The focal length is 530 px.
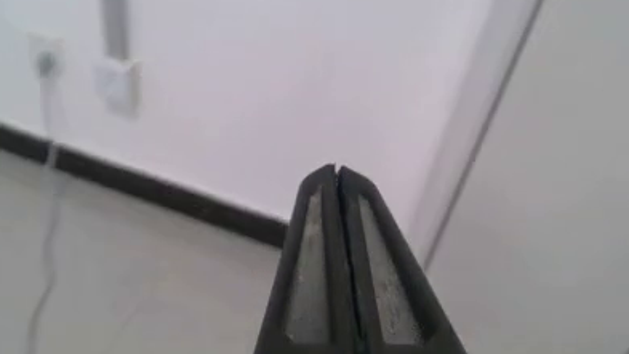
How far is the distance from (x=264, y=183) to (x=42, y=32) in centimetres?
51.2

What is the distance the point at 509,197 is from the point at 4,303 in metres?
0.87

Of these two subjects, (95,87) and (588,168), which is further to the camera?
(95,87)

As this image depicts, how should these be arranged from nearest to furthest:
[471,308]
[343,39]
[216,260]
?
[471,308] < [343,39] < [216,260]

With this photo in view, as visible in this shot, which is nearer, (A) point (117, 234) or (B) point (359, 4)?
(B) point (359, 4)

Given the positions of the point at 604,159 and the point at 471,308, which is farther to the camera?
the point at 471,308

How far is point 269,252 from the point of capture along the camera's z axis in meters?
1.02

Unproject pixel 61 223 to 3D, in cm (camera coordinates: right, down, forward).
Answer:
(-52.5, 9.6, 104.5)

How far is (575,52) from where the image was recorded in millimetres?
482

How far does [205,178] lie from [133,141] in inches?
6.63

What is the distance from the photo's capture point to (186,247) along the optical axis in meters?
1.04

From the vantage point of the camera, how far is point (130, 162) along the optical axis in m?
1.10

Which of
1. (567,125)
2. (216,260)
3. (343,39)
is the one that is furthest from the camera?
(216,260)

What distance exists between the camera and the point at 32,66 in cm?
103.1

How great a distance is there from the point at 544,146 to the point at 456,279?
0.705ft

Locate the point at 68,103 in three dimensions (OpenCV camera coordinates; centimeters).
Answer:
(-51.3, -15.2, 106.0)

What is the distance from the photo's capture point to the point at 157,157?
1078 mm

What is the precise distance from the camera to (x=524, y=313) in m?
0.68

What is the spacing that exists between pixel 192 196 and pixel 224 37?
0.35 metres

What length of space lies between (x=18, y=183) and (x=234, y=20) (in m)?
0.63

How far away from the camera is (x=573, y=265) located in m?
0.61

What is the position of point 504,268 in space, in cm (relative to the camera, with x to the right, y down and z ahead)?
(23.1, 11.2, 64.1)

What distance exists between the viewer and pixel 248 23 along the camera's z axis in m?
0.87
